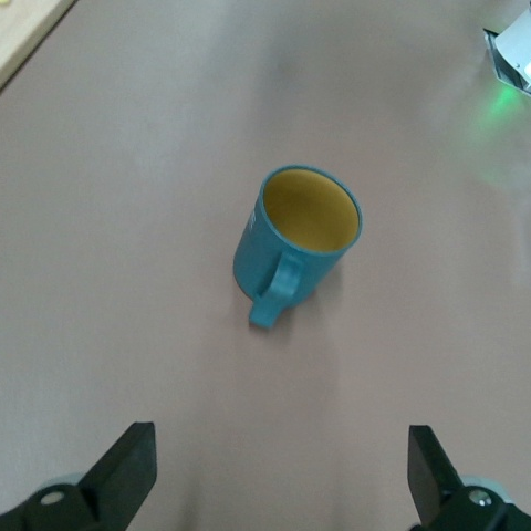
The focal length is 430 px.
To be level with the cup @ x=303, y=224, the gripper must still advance 21.1 centimeters.
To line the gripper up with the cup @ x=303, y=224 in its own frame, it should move 0.4 centimeters right and 8.4 centimeters up.
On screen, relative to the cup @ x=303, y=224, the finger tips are lower.
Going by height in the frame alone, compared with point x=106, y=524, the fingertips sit higher.
